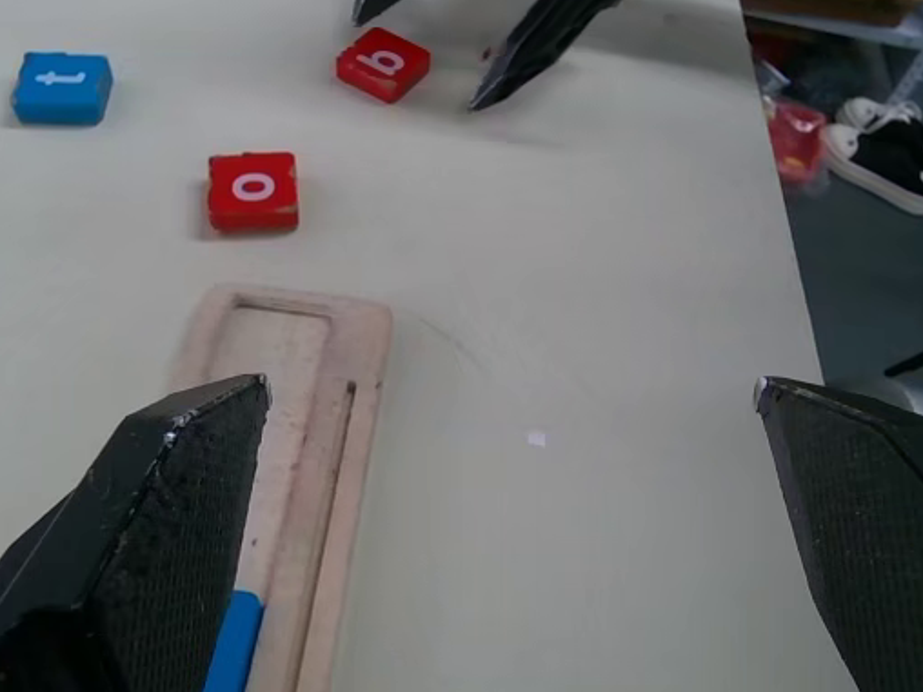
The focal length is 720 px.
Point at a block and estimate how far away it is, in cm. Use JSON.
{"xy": [382, 64], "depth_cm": 29.9}
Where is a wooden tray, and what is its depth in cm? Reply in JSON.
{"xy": [317, 346], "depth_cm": 22.4}
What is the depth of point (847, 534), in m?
0.081
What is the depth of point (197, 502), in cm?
7.8
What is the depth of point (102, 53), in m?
0.297
